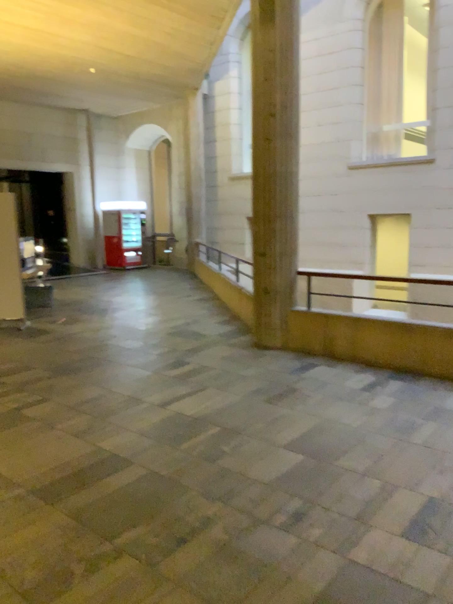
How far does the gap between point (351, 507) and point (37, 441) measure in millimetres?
2166

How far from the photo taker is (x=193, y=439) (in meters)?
3.56

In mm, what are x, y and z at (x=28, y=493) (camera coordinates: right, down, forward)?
(-1120, 1123, 2867)

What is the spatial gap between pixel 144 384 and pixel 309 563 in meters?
2.69

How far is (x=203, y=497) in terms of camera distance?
281 centimetres

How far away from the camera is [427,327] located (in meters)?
4.88

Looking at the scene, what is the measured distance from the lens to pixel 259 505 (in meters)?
2.73

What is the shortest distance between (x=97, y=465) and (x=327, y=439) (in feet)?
5.12

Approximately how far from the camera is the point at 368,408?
403 centimetres

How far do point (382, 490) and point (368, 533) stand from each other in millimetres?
427

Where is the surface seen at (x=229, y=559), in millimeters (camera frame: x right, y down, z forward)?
(15, 1204, 2305)

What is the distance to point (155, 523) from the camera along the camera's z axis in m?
2.57

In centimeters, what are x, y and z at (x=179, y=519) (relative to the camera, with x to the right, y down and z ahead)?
(-24, 116, 261)

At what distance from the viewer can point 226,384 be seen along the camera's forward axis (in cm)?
466

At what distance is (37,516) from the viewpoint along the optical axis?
2633mm

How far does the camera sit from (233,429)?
3.70 meters
